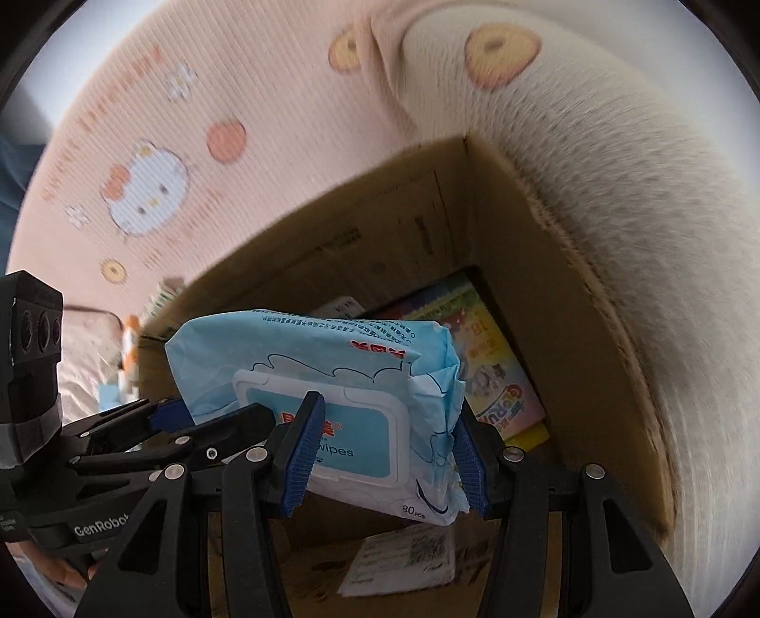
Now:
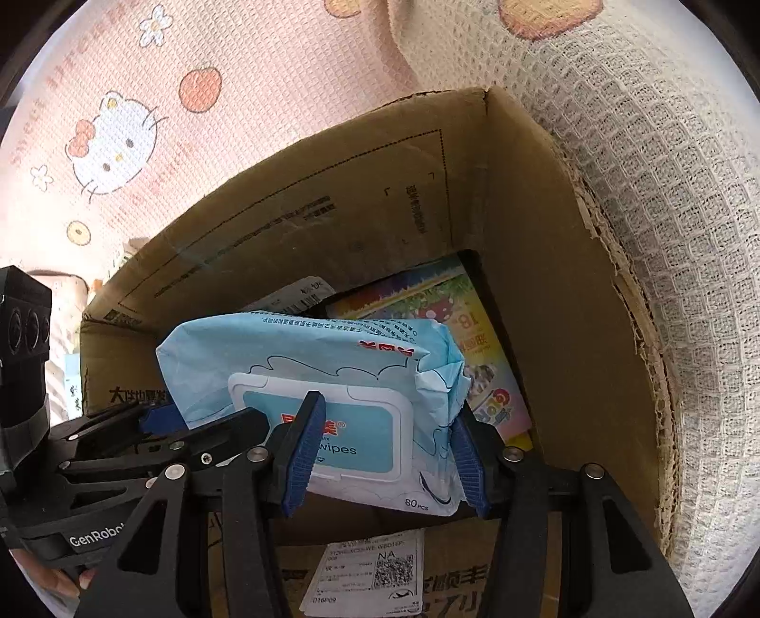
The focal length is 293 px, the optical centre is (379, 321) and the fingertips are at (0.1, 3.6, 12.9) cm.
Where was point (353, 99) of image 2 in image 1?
[363, 146]
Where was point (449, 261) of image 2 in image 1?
[458, 279]
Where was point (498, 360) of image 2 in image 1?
[508, 359]
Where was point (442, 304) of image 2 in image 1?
[456, 317]
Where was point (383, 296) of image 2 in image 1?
[404, 313]
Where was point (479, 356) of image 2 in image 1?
[492, 357]
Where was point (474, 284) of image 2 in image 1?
[480, 296]
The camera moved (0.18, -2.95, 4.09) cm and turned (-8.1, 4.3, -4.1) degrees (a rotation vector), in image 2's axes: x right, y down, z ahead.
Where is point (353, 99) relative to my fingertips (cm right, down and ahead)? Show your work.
Match in image 1: (363, 146)
Lens distortion: too large to triangulate
Depth ≈ 21.5 cm
Right of the camera ≈ -2.4 cm
Down from the camera ≈ -20.8 cm
From the fingertips = (right, down, depth) - fingertips = (-2.4, -20.8, 21.5) - (0.1, 3.6, 12.9) = (-2.5, -24.4, 8.6) cm
Between the fingers? no
